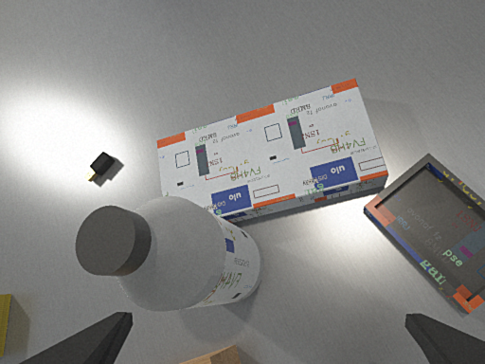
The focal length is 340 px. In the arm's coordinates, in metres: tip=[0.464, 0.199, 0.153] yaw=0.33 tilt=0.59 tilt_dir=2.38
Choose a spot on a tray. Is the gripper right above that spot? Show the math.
Tray: pixel (437, 228)
Where the gripper would land: (314, 300)
Gap right in the image ≈ 0.094 m
Gap up in the image ≈ 0.053 m
Image right, in the arm's axes = (cos(yaw), sin(yaw)) = (cos(0.33), sin(0.33)) = (0.946, 0.324)
Image up, in the arm's axes = (-sin(yaw), cos(yaw)) = (-0.324, 0.946)
Move = gap right × image right + gap up × image up = 0.094 × (0.946, 0.324) + 0.053 × (-0.324, 0.946) = (0.072, 0.081) m
New position = tip + move = (0.464, 0.199) + (0.072, 0.081) = (0.536, 0.280) m
Length of the move = √(0.072² + 0.081²) = 0.108 m
Lined up (within 0.02 m)? 0.108 ≥ 0.02, so no
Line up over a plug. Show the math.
Plug: pixel (99, 166)
Where the gripper would land: (314, 300)
Gap right in the image ≈ -0.214 m
Gap up in the image ≈ 0.129 m
Image right, in the arm's axes = (cos(yaw), sin(yaw)) = (cos(0.33), sin(0.33)) = (0.946, 0.324)
Image up, in the arm's axes = (-sin(yaw), cos(yaw)) = (-0.324, 0.946)
Move = gap right × image right + gap up × image up = -0.214 × (0.946, 0.324) + 0.129 × (-0.324, 0.946) = (-0.244, 0.053) m
New position = tip + move = (0.464, 0.199) + (-0.244, 0.053) = (0.220, 0.252) m
Length of the move = √((-0.244)² + 0.053²) = 0.250 m
Lined up before the move (within 0.02 m)? 0.250 ≥ 0.02, so no
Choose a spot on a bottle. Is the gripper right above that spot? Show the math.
Bottle: pixel (170, 254)
Where the gripper would land: (314, 300)
Gap right in the image ≈ -0.055 m
Gap up in the image ≈ 0.025 m
Image right, in the arm's axes = (cos(yaw), sin(yaw)) = (cos(0.33), sin(0.33)) = (0.946, 0.324)
Image up, in the arm's axes = (-sin(yaw), cos(yaw)) = (-0.324, 0.946)
Move = gap right × image right + gap up × image up = -0.055 × (0.946, 0.324) + 0.025 × (-0.324, 0.946) = (-0.060, 0.006) m
New position = tip + move = (0.464, 0.199) + (-0.060, 0.006) = (0.404, 0.205) m
Length of the move = √((-0.060)² + 0.006²) = 0.060 m
Lined up (within 0.02 m)? 0.060 ≥ 0.02, so no
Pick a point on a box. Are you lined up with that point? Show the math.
Box: pixel (277, 155)
Where the gripper would land: (314, 300)
Gap right in the image ≈ -0.022 m
Gap up in the image ≈ 0.114 m
Image right, in the arm's axes = (cos(yaw), sin(yaw)) = (cos(0.33), sin(0.33)) = (0.946, 0.324)
Image up, in the arm's axes = (-sin(yaw), cos(yaw)) = (-0.324, 0.946)
Move = gap right × image right + gap up × image up = -0.022 × (0.946, 0.324) + 0.114 × (-0.324, 0.946) = (-0.058, 0.101) m
New position = tip + move = (0.464, 0.199) + (-0.058, 0.101) = (0.406, 0.300) m
Length of the move = √((-0.058)² + 0.101²) = 0.116 m
Lined up (within 0.02 m)? 0.116 ≥ 0.02, so no
